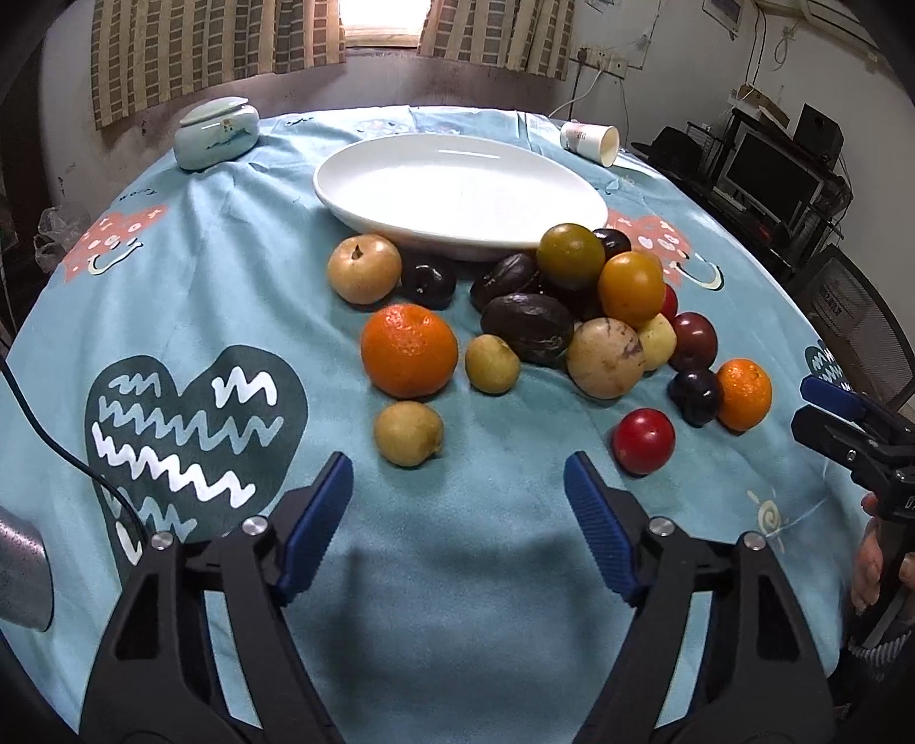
Of the large orange near 409,351 and the pale lidded ceramic jar near 216,133, which one is farther from the camera? Tell me briefly.
The pale lidded ceramic jar, by depth.
Which is nearest the camera out of the paper cup near 592,141 and the empty white oval plate near 458,189? Tell me briefly.
the empty white oval plate
Tell me how wide the small yellow-brown fruit near 408,434 is. Tell me briefly.
Maybe 28 mm.
